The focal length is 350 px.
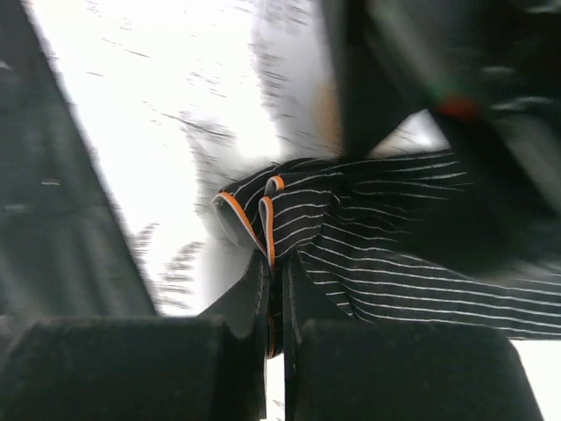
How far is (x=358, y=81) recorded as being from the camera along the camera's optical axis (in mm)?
112

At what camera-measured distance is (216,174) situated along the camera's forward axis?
0.153 meters

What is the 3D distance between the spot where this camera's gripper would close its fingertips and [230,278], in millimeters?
28

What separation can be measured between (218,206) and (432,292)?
0.097 m

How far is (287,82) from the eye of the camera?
0.148m

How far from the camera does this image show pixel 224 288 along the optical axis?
164 mm

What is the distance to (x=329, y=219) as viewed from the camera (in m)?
0.144

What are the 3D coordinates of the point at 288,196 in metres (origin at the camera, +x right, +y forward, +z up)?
(0.003, 0.127, 0.006)

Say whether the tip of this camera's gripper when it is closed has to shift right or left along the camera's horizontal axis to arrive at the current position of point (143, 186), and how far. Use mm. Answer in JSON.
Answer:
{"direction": "left", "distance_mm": 59}

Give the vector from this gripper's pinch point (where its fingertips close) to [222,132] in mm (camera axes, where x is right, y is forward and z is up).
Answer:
(-24, 0, 55)

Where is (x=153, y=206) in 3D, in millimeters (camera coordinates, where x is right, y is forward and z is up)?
(-57, 153, 4)

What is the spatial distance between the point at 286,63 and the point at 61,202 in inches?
4.54

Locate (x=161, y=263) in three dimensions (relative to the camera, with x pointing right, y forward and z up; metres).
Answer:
(-0.055, 0.159, -0.023)

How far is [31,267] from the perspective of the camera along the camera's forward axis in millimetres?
155

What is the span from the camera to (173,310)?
16.4 cm

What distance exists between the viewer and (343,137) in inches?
5.59

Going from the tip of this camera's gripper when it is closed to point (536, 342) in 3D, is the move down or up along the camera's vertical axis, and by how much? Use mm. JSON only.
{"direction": "down", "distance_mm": 50}

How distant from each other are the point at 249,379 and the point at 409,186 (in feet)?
0.372

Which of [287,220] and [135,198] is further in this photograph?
[135,198]

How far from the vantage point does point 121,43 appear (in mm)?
139

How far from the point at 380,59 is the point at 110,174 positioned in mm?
117

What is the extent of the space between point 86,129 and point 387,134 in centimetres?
12.7

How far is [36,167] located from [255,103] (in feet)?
0.323
